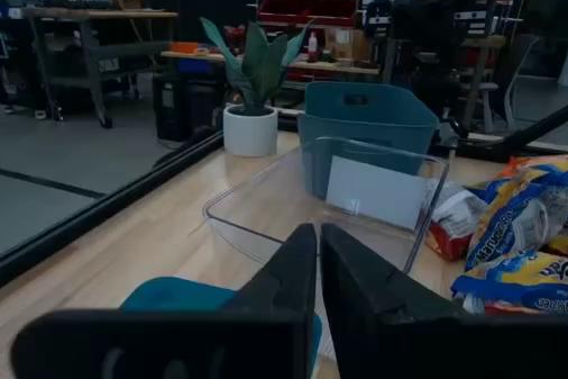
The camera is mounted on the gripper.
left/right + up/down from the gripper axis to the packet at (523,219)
20.8 cm right, 9.4 cm down.
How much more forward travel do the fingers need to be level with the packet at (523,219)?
20.9 cm.
